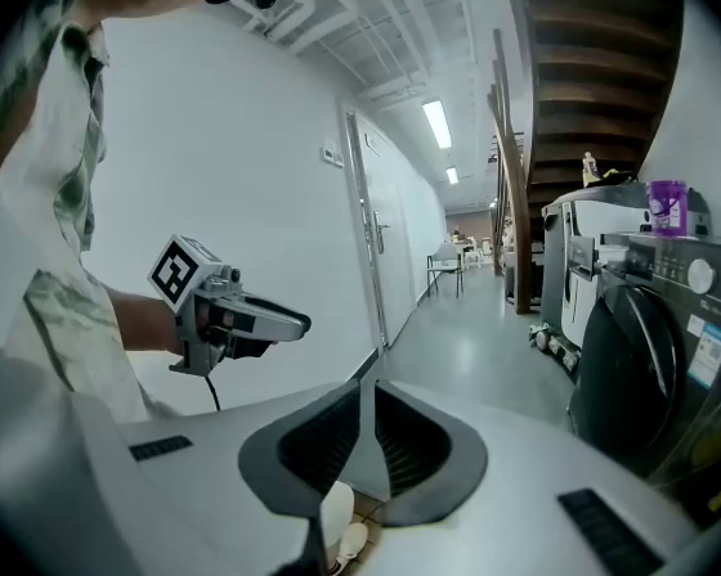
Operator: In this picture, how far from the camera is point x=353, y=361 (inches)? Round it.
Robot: 52 inches
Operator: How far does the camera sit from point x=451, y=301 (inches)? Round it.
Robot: 102 inches
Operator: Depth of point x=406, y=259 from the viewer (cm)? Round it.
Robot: 219 centimeters
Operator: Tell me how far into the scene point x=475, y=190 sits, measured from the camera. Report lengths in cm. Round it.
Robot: 360 centimeters
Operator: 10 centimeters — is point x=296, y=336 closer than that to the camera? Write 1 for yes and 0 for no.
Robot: 0
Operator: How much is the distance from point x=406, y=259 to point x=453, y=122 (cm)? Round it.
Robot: 236 centimeters
